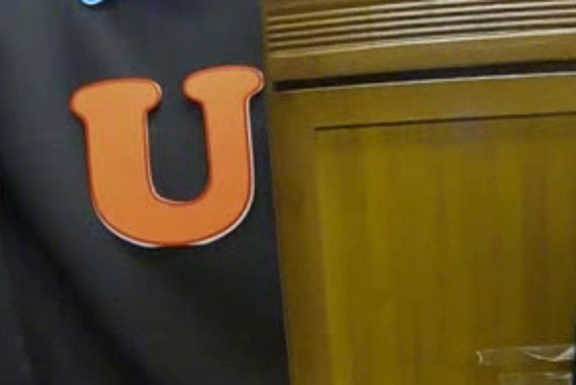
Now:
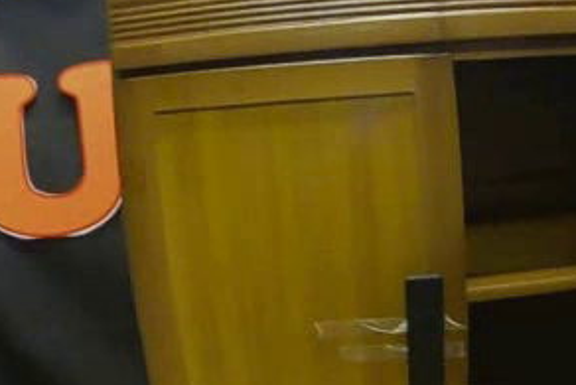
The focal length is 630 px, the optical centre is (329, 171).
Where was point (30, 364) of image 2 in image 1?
[146, 375]
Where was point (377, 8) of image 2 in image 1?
[552, 21]
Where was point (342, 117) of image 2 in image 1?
[516, 136]
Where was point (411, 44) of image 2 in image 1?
out of view
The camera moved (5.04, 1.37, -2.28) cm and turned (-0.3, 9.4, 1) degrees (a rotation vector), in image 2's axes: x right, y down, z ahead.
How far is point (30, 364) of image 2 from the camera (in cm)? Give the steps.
In image 1: (146, 375)
Lens distortion: too large to triangulate
Depth by eye ≈ 90.6 cm
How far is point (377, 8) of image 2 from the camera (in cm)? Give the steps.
In image 1: (552, 21)
Lens distortion: too large to triangulate
Depth by eye ≈ 46.0 cm
